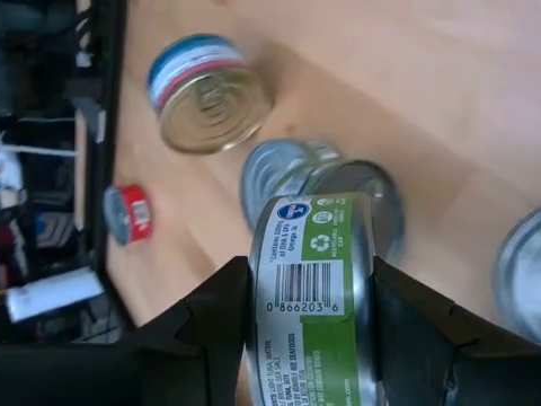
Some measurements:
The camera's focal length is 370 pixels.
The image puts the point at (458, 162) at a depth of 7.4 inches.
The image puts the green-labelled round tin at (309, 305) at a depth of 3.6 inches.
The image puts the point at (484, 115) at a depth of 6.9 inches.
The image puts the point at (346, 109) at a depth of 9.3 inches.
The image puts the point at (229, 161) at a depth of 13.6 inches.
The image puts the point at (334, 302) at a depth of 3.5 inches.
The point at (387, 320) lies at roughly 3.4 inches from the camera.
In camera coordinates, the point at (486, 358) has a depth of 2.1 inches.
